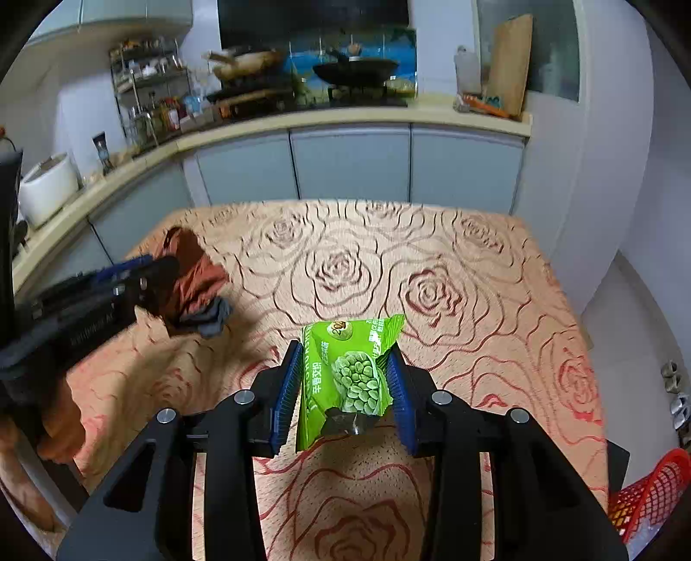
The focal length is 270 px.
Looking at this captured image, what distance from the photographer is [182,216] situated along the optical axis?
0.43m

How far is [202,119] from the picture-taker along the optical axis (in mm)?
906

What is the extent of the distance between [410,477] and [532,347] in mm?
147

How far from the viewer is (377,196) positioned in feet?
2.66

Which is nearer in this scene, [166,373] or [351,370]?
[351,370]

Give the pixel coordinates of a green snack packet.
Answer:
(349,376)

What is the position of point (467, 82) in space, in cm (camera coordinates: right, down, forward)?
(54.5, -88.9, 82.6)

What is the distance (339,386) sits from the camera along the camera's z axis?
9.7cm

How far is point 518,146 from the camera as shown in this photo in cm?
61.2

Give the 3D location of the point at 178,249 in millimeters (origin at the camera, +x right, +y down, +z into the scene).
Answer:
(-118, -24, 163)

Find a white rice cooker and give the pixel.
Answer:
(47,186)

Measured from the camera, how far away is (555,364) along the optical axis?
165 mm

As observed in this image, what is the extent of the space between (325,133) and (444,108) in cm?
39.8

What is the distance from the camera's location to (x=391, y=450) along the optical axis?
0.14 m

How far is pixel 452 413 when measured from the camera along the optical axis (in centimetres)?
6.7

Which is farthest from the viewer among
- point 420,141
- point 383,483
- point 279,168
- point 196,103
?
point 196,103

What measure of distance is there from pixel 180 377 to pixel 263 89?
915 millimetres

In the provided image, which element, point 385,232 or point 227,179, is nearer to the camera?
point 385,232

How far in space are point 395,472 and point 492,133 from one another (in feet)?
2.77

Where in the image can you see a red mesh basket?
[647,492]
